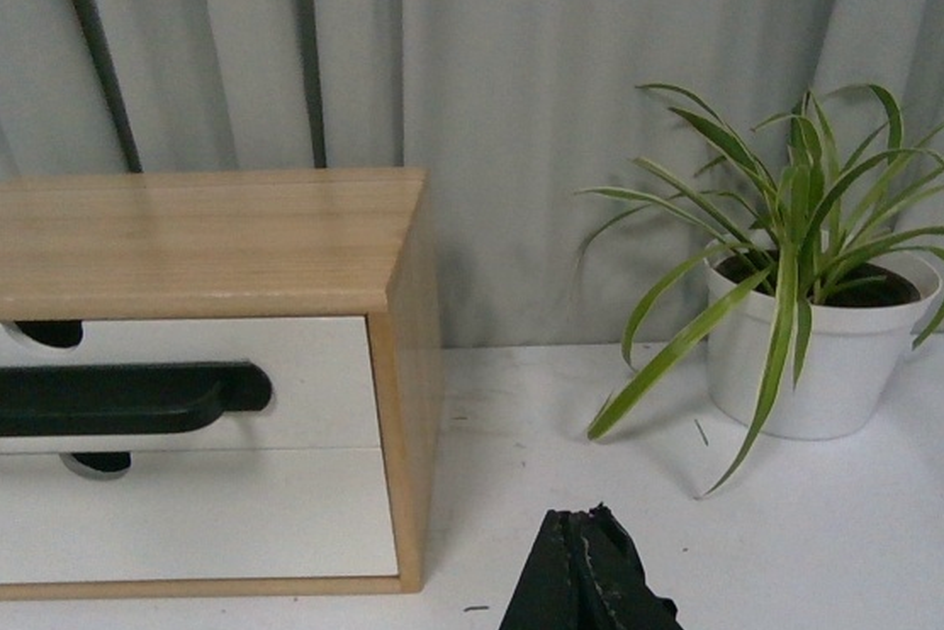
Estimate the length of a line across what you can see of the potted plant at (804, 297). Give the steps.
True span: about 28.8 cm
Edge pixels: (804, 94), (804, 437)
Apparent span = 437 - 94 = 343 px
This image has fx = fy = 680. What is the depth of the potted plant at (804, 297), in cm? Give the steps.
Distance = focal length * true span / apparent span = 680 * 28.8 / 343 = 57.1 cm
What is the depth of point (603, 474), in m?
0.533
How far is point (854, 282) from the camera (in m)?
0.557
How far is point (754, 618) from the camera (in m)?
0.409
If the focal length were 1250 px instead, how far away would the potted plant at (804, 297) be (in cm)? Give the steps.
Distance = focal length * true span / apparent span = 1250 * 28.8 / 343 = 105.0 cm
